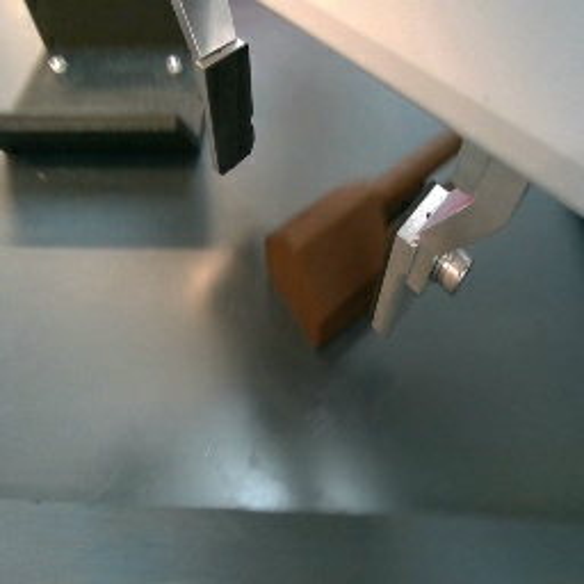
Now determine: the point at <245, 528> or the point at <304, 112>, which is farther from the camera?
The point at <304, 112>.
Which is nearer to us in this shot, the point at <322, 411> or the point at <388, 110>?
The point at <322, 411>.
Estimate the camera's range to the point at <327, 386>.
5.9 in.
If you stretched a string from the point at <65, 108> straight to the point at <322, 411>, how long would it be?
8.1 in.
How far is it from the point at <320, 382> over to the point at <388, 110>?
5.7 in.
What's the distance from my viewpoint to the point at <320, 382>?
5.9 in.
